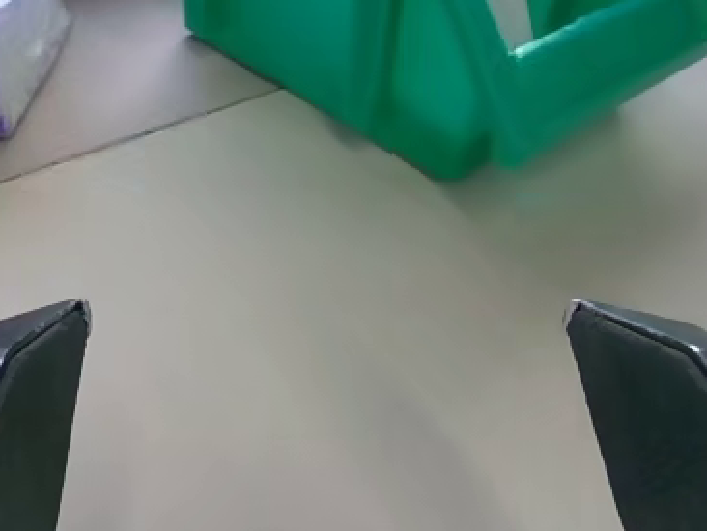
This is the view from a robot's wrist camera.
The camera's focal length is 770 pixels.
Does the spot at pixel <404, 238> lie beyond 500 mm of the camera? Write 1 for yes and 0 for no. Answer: 0
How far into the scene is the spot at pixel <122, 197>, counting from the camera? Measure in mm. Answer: Maybe 232 mm.
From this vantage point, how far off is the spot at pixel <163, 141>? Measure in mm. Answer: Its depth is about 257 mm.
